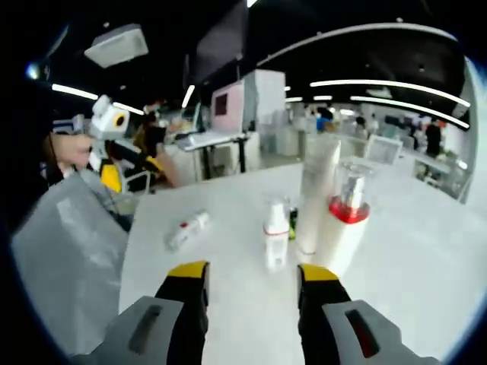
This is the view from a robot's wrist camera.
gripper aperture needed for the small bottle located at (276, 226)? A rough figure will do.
3 cm
